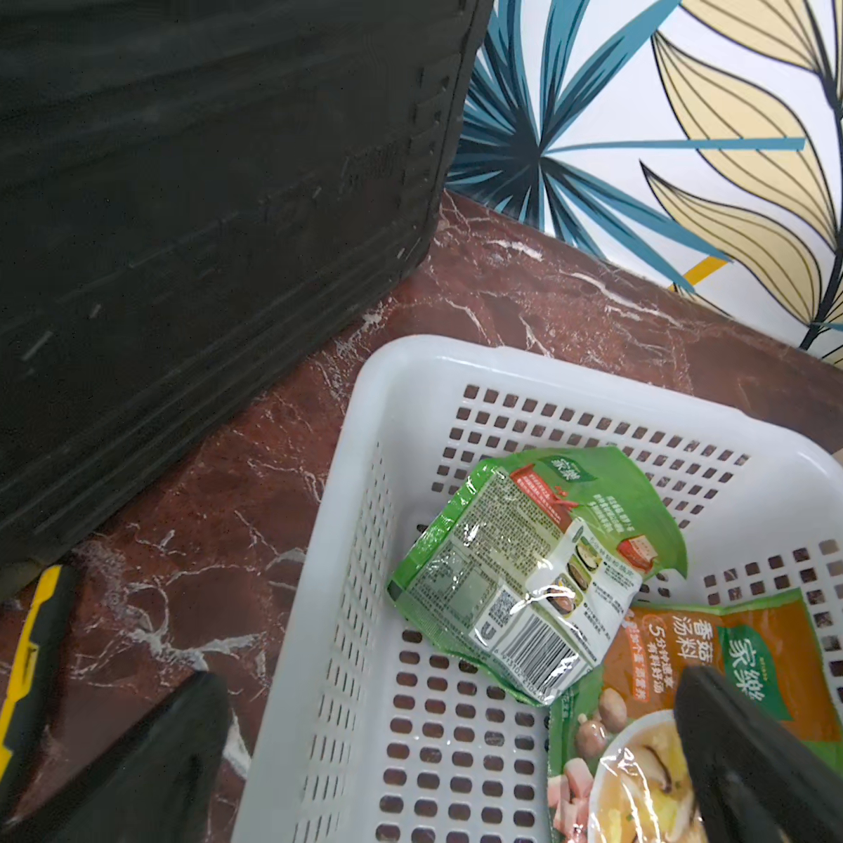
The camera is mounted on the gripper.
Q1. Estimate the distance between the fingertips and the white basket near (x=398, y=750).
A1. roughly 16.2 cm

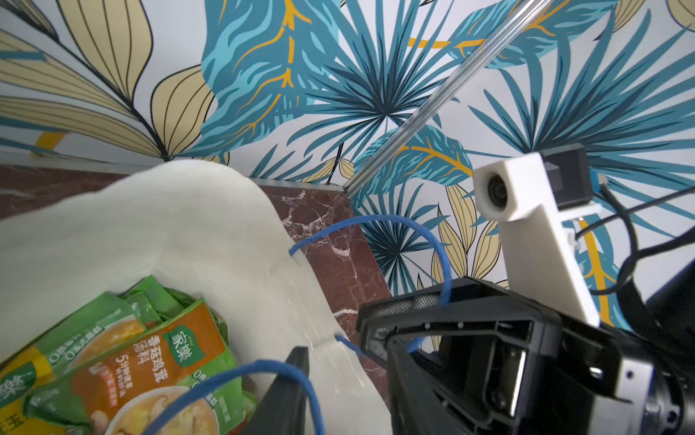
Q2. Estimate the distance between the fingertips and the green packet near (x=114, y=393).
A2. roughly 26.4 cm

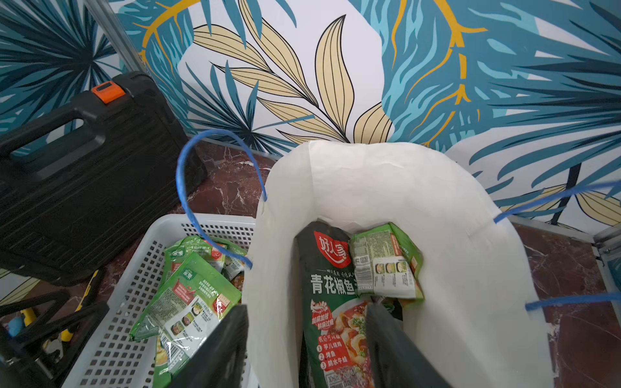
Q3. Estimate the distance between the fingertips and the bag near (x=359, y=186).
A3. roughly 27.8 cm

